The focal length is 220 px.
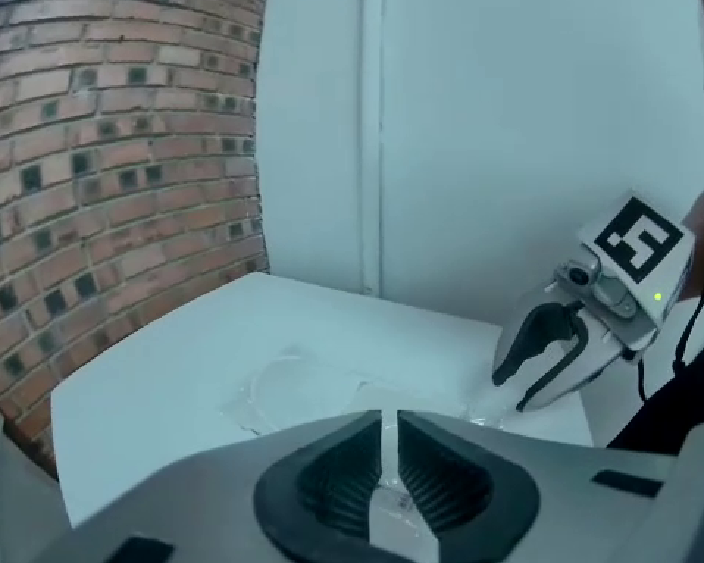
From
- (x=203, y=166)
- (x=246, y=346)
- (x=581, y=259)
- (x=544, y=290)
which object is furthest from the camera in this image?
(x=203, y=166)

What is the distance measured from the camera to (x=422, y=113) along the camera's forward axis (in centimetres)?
37.8

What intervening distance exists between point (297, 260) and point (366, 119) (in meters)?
0.430

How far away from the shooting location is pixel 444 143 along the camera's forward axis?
377mm

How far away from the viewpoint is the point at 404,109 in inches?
15.45

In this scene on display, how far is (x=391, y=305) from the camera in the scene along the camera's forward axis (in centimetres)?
46.4

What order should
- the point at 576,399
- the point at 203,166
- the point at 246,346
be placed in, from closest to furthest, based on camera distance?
the point at 576,399 → the point at 246,346 → the point at 203,166

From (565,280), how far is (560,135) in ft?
1.107

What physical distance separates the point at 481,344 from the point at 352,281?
1.207 feet

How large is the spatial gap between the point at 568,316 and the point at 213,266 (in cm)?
75.7

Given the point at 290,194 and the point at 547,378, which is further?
the point at 290,194

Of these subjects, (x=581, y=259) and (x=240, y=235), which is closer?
(x=581, y=259)

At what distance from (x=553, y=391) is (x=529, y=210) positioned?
13.91 inches

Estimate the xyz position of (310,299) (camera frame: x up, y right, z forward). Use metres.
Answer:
(-0.039, -0.094, 0.507)

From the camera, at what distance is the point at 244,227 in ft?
2.214

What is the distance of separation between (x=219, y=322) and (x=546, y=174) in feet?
2.248

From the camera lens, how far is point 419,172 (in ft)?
1.388

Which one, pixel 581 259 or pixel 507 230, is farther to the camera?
pixel 507 230

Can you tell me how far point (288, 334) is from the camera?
0.381 meters

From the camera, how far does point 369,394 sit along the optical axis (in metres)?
0.251

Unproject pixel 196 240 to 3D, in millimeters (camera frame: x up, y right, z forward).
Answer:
(116, -418, 552)

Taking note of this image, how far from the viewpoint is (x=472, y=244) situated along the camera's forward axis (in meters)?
0.410

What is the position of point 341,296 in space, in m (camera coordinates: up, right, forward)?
(-0.033, -0.024, 0.515)
